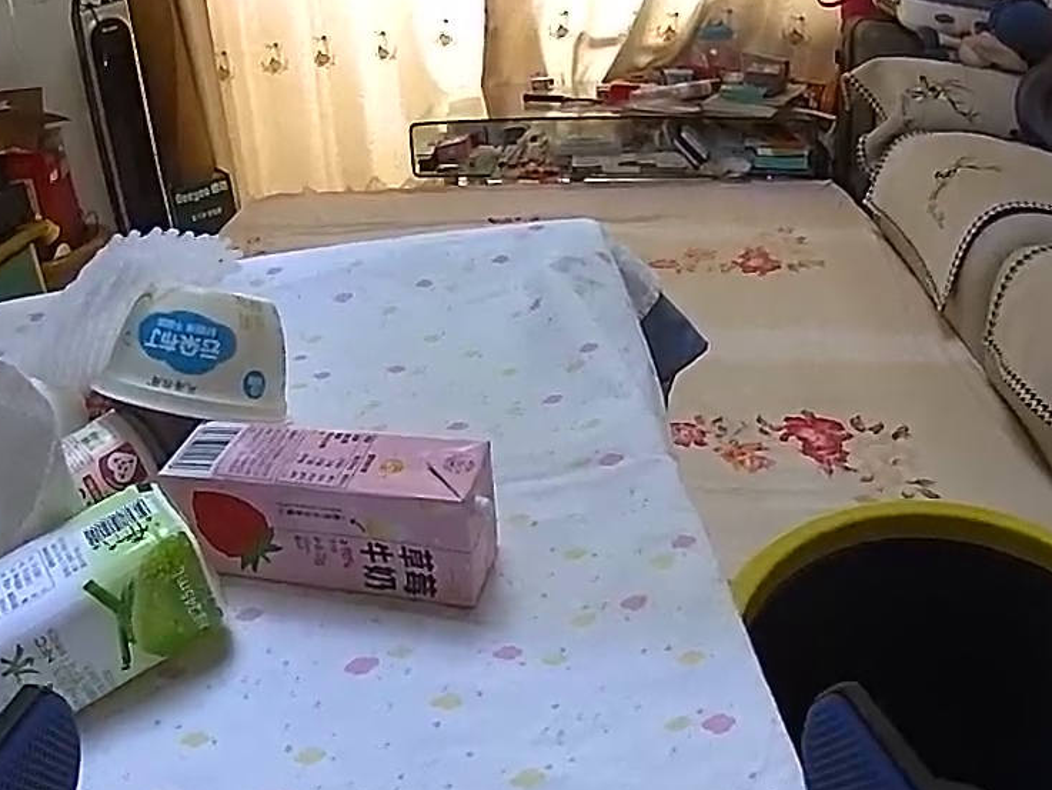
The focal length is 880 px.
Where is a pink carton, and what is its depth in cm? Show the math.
Pixel: (347, 512)
Opposite edges: (321, 588), (334, 430)
Span in the image = sqrt((334 - 321)^2 + (588 - 430)^2) = 159 px
Real span: about 5.8 cm
Distance = focal length * real span / span in the image = 880 * 5.8 / 159 = 32.1 cm
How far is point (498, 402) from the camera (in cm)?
42.3
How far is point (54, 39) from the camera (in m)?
2.29
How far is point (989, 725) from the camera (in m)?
0.38
